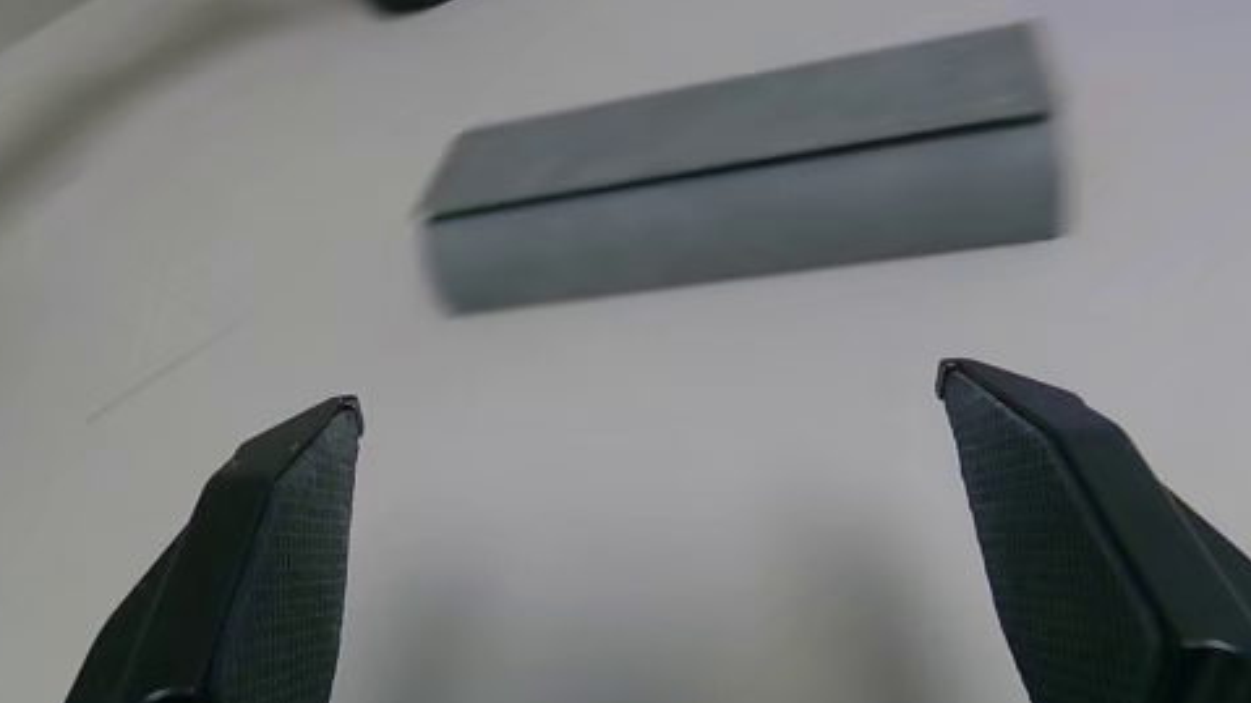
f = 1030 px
**Question:** Measure longest side of the case at 745,197.
Options: 150 mm | 71 mm
**Answer:** 150 mm

**Question:** Would you mind estimating how wide the case at 745,197 is?
Options: 134 mm | 52 mm | 83 mm
**Answer:** 52 mm

